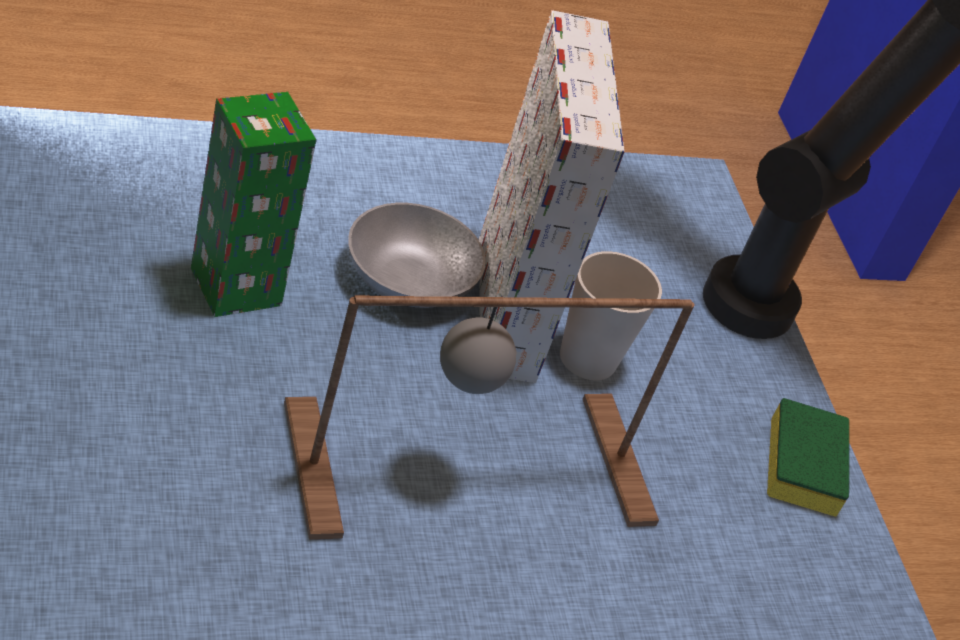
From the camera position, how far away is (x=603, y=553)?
1.44 m

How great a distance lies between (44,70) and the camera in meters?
2.99

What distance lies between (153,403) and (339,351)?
22.5cm

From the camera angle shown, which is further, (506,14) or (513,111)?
(506,14)

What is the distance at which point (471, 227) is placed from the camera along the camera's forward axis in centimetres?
172.1

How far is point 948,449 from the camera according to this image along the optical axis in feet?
9.30

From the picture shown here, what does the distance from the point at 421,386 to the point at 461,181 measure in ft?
1.09

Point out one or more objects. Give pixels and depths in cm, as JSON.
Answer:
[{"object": "box", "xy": [552, 183], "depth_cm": 139.1}, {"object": "sponge", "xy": [809, 457], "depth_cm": 154.2}]

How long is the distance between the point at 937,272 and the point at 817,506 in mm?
1812

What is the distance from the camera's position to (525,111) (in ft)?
5.10

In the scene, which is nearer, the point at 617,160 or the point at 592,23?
the point at 617,160

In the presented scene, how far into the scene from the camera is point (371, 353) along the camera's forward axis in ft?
5.07

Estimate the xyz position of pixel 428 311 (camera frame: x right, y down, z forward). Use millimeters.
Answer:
(-53, -9, 1609)

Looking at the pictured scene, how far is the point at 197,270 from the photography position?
1552mm

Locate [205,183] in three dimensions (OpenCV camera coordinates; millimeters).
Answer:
(-262, -130, 1489)

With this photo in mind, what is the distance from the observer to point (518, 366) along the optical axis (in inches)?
61.16

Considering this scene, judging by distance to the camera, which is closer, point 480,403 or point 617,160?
point 617,160

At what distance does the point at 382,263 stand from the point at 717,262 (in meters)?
0.38
